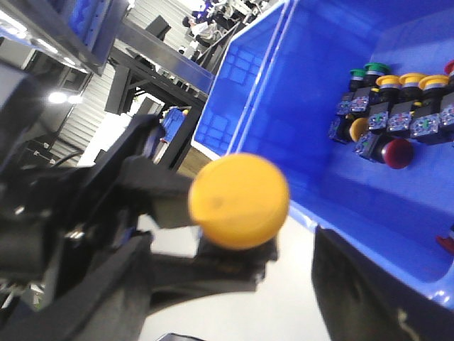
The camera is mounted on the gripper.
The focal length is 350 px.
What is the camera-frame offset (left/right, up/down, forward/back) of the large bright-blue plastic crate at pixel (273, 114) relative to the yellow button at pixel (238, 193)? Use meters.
0.074 right, 0.090 up, 0.434 forward
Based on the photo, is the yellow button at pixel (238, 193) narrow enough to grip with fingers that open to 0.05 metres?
Yes
